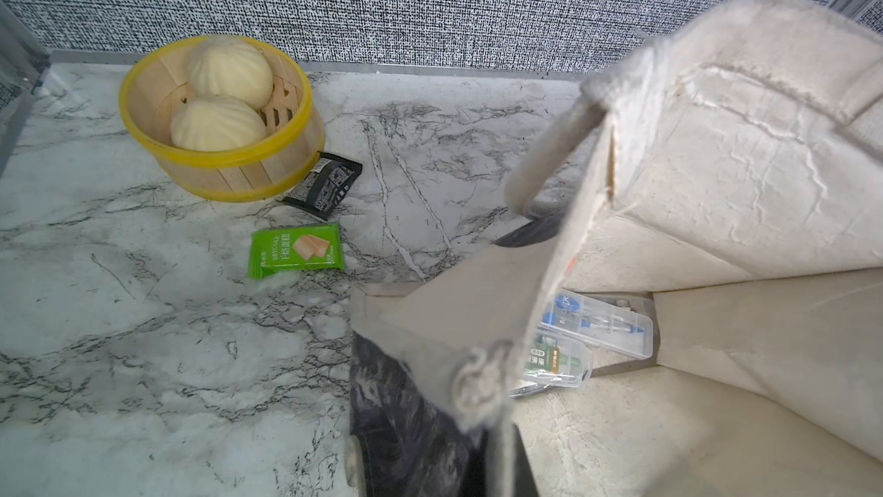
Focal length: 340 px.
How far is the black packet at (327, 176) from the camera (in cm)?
36.1
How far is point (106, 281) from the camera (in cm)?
29.8
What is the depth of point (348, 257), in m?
0.352
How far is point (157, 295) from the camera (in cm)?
30.2
